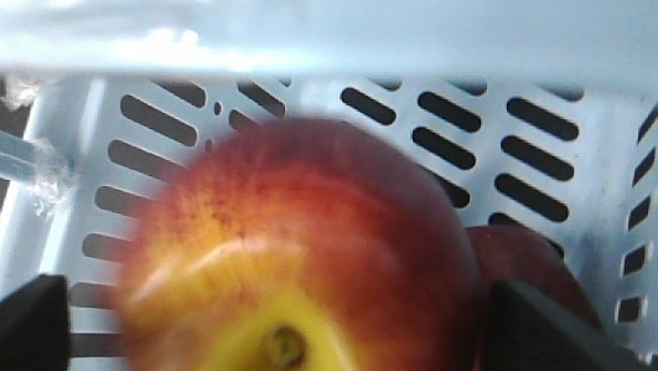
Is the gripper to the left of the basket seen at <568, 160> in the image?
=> Yes.
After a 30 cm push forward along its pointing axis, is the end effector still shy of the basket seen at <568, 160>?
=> No.
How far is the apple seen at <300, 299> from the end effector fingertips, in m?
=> 0.026 m.
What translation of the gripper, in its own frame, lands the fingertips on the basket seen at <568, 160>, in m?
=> Right by 0.125 m, down by 0.023 m, forward by 0.150 m.
